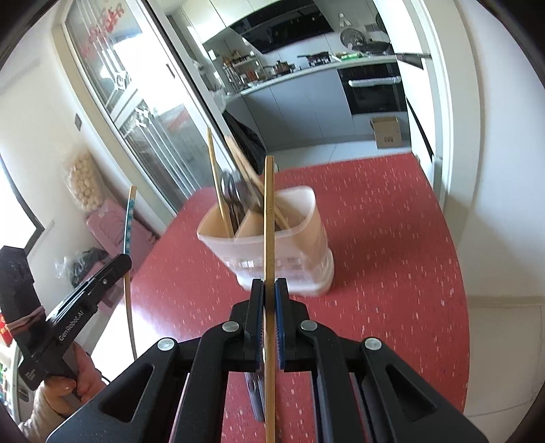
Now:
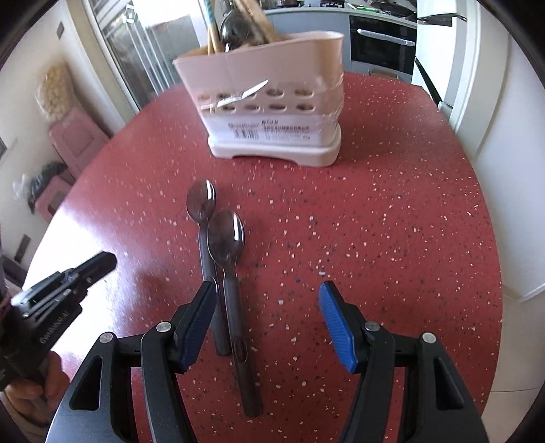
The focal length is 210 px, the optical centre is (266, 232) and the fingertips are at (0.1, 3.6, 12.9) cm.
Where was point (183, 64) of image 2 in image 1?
[207, 242]
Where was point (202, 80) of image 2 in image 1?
[223, 252]
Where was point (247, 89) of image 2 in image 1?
[255, 258]
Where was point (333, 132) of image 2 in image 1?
[324, 268]
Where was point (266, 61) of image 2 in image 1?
[263, 247]
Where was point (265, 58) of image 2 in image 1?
[262, 246]
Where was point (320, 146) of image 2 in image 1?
[315, 283]
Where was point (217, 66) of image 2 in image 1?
[231, 248]
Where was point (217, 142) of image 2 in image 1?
[243, 282]
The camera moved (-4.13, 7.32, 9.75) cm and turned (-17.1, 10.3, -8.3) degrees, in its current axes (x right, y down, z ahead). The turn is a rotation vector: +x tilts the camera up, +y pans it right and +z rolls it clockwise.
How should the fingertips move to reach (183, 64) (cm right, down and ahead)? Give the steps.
Same point in image 1: (207, 242)
Lens distortion: too large to triangulate
Depth ≈ 13.0 cm
Right of the camera ≈ -7.5 cm
Down from the camera ≈ -15.0 cm
Offset = (right, down, depth) − fingertips = (-7.5, -15.0, 13.0) − (0.1, 3.6, 12.9) = (-7.6, -18.6, 0.1) cm
Is that point where the fingertips would close? no
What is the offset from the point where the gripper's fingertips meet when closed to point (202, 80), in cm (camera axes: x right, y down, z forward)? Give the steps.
Same point in image 1: (223, 252)
Lens distortion: too large to triangulate
Depth ≈ 14.6 cm
Right of the camera ≈ -5.8 cm
Down from the camera ≈ -13.7 cm
Offset = (right, down, depth) − fingertips = (-5.8, -13.7, 14.6) − (0.1, 3.6, 12.9) = (-5.9, -17.3, 1.7) cm
Is that point where the fingertips would close? no
